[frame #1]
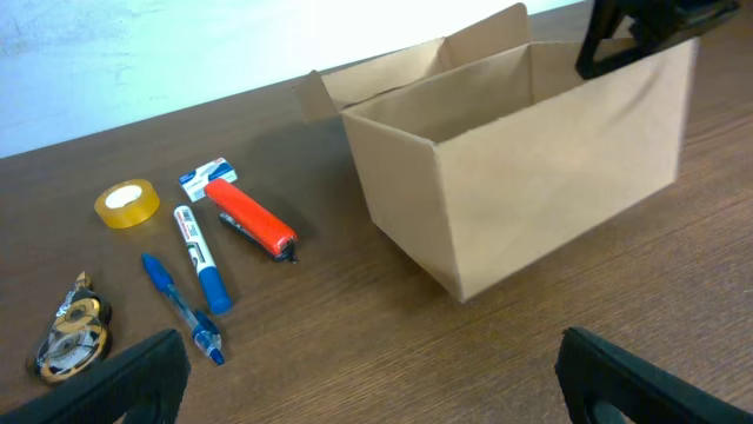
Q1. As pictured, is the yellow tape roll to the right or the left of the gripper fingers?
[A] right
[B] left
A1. [B]

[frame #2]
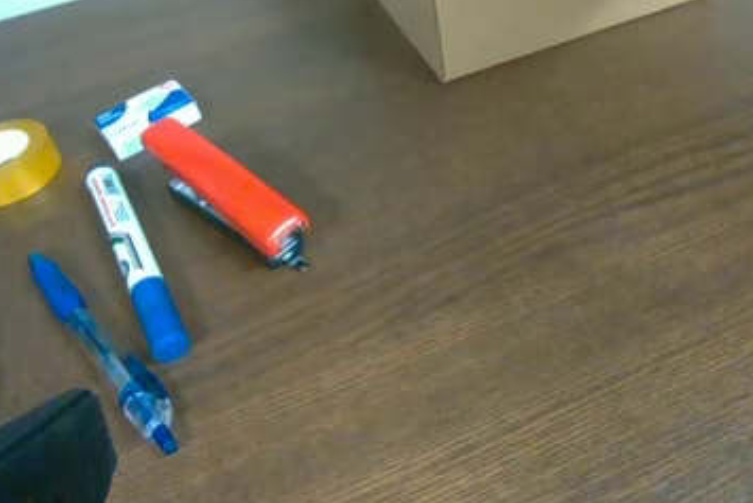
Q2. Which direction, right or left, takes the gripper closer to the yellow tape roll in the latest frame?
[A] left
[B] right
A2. [A]

